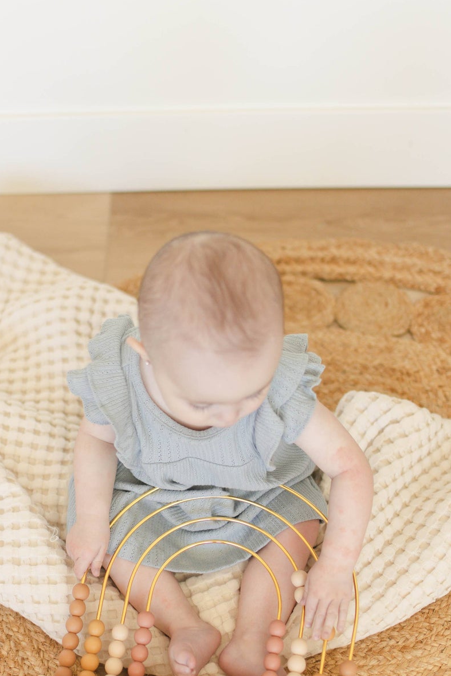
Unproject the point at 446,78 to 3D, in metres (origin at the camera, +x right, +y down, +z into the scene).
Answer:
(0.35, -0.41, 1.56)

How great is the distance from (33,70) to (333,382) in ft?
2.29

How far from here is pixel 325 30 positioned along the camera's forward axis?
1.49m

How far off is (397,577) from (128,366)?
384 millimetres

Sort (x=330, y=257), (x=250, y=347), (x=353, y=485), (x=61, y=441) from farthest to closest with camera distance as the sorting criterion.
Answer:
(x=330, y=257), (x=61, y=441), (x=353, y=485), (x=250, y=347)

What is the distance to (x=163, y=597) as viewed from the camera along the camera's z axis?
1051mm

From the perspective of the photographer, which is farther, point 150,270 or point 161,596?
point 161,596

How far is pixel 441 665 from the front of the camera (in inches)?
40.9

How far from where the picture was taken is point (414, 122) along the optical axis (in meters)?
1.60

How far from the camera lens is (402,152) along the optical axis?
1640 mm

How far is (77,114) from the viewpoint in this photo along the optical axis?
1.60m

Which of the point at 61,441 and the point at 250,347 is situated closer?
the point at 250,347

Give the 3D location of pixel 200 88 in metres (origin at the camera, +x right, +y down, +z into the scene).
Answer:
(-0.04, -0.40, 1.57)

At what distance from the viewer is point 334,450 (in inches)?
40.3

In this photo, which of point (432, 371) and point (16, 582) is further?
point (432, 371)

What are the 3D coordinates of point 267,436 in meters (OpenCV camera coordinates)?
(0.04, 0.10, 1.01)

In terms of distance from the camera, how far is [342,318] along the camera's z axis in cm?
143

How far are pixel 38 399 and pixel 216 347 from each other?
0.52 m

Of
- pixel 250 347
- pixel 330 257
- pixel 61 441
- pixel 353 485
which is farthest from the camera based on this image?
pixel 330 257

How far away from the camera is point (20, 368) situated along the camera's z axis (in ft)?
4.30

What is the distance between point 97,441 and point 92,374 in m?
0.08

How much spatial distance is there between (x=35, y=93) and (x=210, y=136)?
291 mm

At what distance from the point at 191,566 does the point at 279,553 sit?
101mm
